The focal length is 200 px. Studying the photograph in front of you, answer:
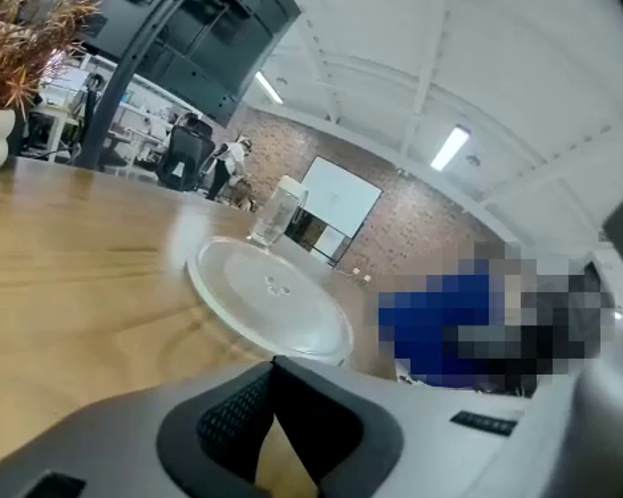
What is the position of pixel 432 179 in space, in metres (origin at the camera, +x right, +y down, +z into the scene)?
(2.346, -1.329, 3.635)

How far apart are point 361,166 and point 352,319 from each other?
13.142 feet

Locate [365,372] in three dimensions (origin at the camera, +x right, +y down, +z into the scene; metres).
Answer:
(0.070, 0.147, 0.218)

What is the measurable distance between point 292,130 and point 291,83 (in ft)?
3.42

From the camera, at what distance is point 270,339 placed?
16.2cm

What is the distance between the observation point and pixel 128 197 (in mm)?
241

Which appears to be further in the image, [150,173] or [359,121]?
[359,121]

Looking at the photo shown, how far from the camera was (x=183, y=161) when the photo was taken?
74.69 inches

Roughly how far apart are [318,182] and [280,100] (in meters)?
2.21

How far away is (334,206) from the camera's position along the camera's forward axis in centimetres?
319.7

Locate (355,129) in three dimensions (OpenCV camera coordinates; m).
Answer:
(0.958, -2.442, 3.875)

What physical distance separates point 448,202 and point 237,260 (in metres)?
4.42

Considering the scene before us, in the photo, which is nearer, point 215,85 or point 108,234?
point 108,234

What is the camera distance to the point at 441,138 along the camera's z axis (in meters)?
2.74

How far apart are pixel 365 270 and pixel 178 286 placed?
12.504ft

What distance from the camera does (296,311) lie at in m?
0.25

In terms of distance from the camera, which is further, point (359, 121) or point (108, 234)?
point (359, 121)

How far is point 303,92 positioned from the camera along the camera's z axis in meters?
3.29

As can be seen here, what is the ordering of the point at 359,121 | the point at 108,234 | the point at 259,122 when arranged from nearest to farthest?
the point at 108,234
the point at 359,121
the point at 259,122

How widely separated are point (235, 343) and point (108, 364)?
9.5 cm

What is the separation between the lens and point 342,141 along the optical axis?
3904 mm

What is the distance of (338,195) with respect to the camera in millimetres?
3187

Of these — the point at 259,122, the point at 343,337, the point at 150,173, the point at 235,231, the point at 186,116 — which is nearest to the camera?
the point at 343,337
